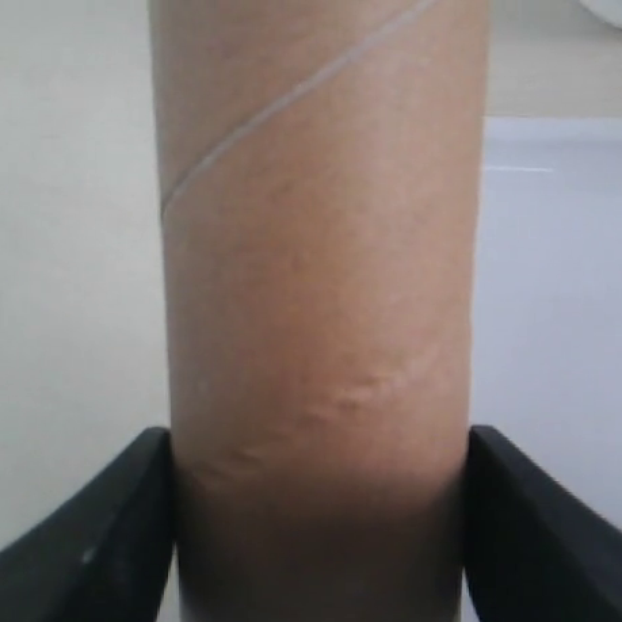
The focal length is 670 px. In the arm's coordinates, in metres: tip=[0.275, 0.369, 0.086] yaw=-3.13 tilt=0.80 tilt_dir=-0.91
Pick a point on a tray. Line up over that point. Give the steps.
Tray: pixel (607, 340)
Where the gripper would land: (317, 477)
Gap right in the image ≈ 0.040 m
Gap up in the image ≈ 0.037 m
Image right, in the arm's axes = (cos(yaw), sin(yaw)) = (cos(-3.13), sin(-3.13)) = (-1.000, -0.012)
Image up, in the arm's axes = (-sin(yaw), cos(yaw)) = (0.012, -1.000)
Move = gap right × image right + gap up × image up = 0.040 × (-1.000, -0.012) + 0.037 × (0.012, -1.000) = (-0.040, -0.037) m
Goal = tip + move = (0.275, 0.369) + (-0.040, -0.037) = (0.235, 0.332) m
Length of the move = √((-0.040)² + (-0.037)²) = 0.054 m
Lined up already (within 0.02 m)? 0.054 ≥ 0.02, so no
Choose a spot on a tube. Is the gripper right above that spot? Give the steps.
Tube: pixel (323, 273)
Where the gripper would land: (317, 477)
Gap right in the image ≈ 0.024 m
Gap up in the image ≈ 0.025 m
Image right, in the arm's axes = (cos(yaw), sin(yaw)) = (cos(-3.13), sin(-3.13)) = (-1.000, -0.012)
Image up, in the arm's axes = (-sin(yaw), cos(yaw)) = (0.012, -1.000)
Move = gap right × image right + gap up × image up = 0.024 × (-1.000, -0.012) + 0.025 × (0.012, -1.000) = (-0.024, -0.025) m
Goal = tip + move = (0.275, 0.369) + (-0.024, -0.025) = (0.251, 0.344) m
Length of the move = √((-0.024)² + (-0.025)²) = 0.035 m
Lined up (within 0.02 m)? 0.035 ≥ 0.02, so no
